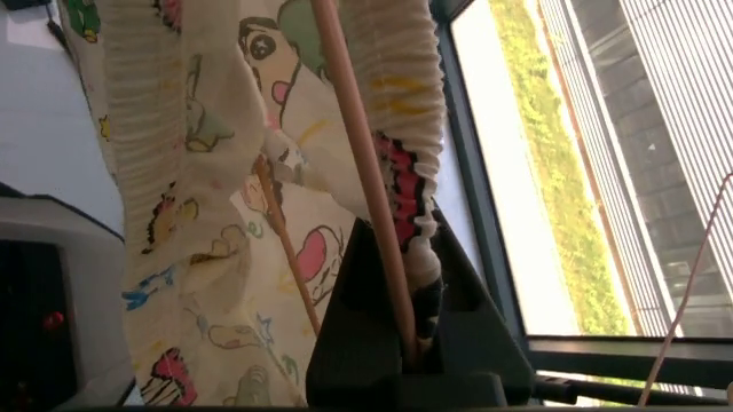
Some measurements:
### What's the depth to the spot at pixel x=454, y=102? Report lengths in feet. Digits only.
4.4

### What's the depth to the spot at pixel x=526, y=229? Report lengths in feet. Digits only.
4.1

### What's the depth to the spot at pixel x=495, y=41? Report lengths in feet. Digits only.
4.2

### What's the depth to the spot at pixel x=652, y=89? Report lengths in feet. Digits only.
3.0

### What's the depth to the spot at pixel x=510, y=160? Report lengths in feet. Digits only.
4.2

### What's the depth to the spot at pixel x=504, y=199? Report lengths in feet. Digits only.
4.3

### If I'm looking through this camera, how far away is the spot at pixel x=534, y=311? Report lengths in feet. Digits only.
4.1

### If you measured straight from the spot at pixel x=504, y=199 to the spot at pixel x=510, y=160 with a ruler, what would you get? Report lengths in feet. Digits only.
0.5

